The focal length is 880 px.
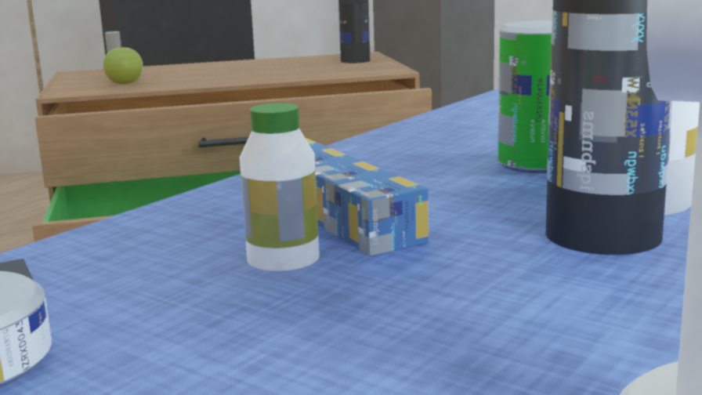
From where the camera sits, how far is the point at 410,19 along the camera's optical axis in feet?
8.754

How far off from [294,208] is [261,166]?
33 mm

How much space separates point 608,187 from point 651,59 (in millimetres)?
293

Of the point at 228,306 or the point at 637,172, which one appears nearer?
the point at 228,306

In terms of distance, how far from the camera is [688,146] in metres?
0.621

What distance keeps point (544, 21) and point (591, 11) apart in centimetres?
23.9

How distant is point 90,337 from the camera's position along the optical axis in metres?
0.467

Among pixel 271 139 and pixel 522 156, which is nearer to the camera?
pixel 271 139

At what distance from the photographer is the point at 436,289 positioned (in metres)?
0.512

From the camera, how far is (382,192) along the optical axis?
0.570 meters

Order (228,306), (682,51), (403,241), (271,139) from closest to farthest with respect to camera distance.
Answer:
(682,51) → (228,306) → (271,139) → (403,241)

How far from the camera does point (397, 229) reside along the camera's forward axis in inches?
22.53

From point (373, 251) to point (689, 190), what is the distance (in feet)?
0.803

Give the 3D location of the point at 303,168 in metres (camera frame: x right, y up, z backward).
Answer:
(-0.029, 0.018, -0.538)

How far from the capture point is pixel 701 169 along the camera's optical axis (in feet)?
0.917

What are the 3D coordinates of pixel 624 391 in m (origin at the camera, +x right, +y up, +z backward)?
(0.103, -0.073, -0.331)

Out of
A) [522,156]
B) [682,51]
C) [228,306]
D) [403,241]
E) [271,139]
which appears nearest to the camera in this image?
[682,51]

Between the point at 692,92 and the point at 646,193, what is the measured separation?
0.291 metres

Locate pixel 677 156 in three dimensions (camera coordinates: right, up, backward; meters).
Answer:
(0.230, 0.029, -0.617)

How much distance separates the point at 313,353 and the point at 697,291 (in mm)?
208

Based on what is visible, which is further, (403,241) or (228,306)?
(403,241)

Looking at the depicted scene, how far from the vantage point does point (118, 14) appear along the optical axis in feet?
8.278

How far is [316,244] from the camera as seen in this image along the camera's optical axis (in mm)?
563
